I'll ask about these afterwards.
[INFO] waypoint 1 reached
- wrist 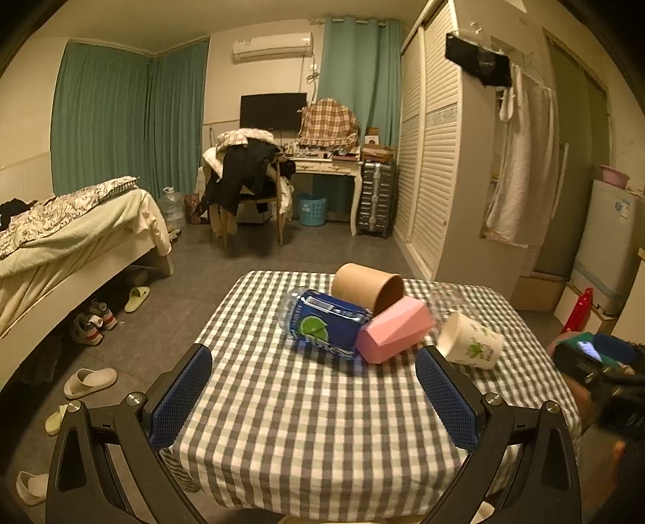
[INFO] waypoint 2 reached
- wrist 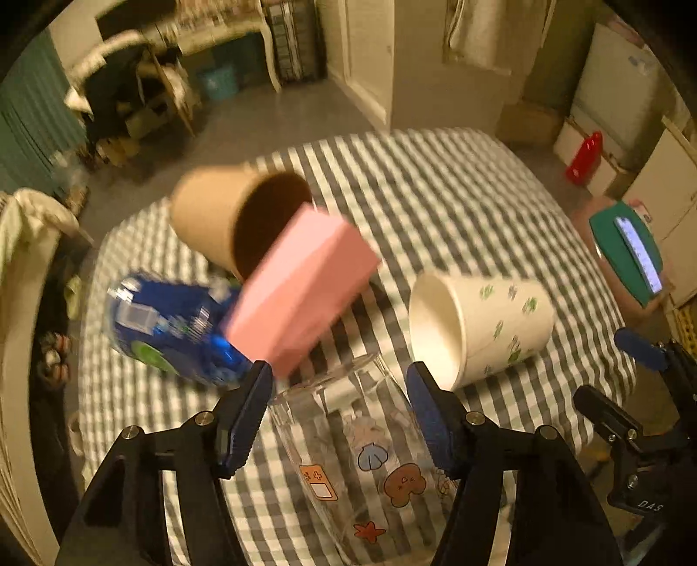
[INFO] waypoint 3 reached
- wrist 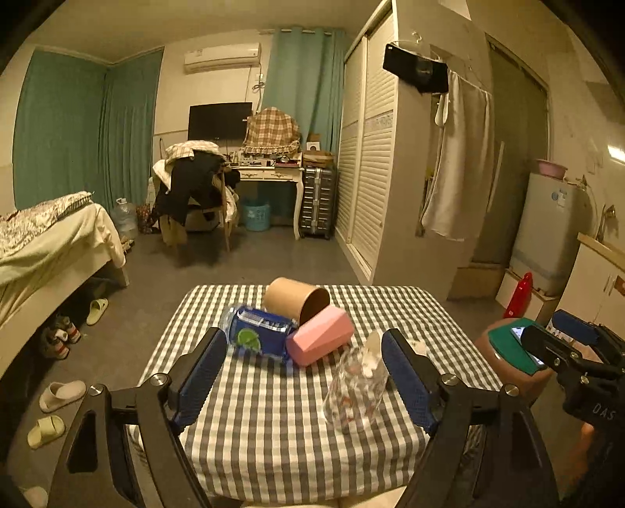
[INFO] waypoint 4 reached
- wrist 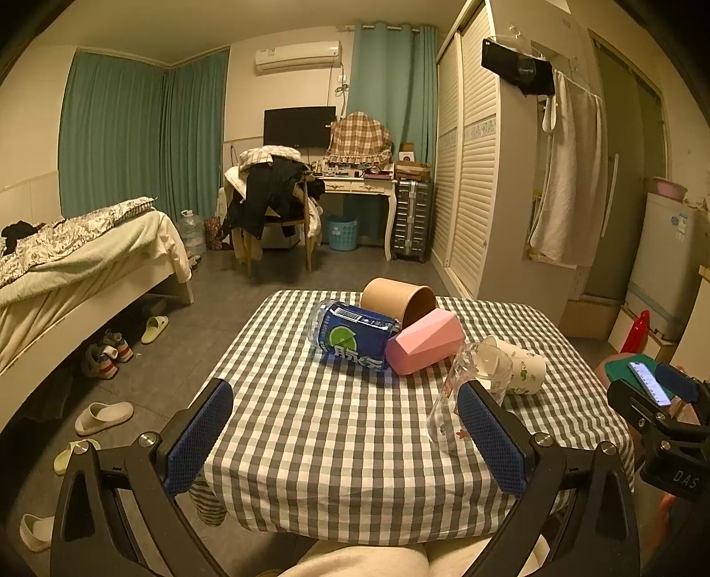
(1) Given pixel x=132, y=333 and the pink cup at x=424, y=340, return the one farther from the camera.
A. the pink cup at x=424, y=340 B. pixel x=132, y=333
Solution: B
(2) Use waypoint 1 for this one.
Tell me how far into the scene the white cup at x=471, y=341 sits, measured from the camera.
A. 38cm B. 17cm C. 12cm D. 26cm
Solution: D
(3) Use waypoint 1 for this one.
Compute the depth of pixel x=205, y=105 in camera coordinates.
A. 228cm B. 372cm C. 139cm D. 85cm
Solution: A
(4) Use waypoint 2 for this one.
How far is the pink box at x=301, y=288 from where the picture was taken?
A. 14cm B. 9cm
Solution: A
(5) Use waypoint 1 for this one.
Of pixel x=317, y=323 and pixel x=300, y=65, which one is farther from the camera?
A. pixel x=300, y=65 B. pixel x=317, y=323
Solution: A
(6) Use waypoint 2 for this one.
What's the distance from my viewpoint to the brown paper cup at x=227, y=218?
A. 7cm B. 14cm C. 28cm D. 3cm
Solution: B
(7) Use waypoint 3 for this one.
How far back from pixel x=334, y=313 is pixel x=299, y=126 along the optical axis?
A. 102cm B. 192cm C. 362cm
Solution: B
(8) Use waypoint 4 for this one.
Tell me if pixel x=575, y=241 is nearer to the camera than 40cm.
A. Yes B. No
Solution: B
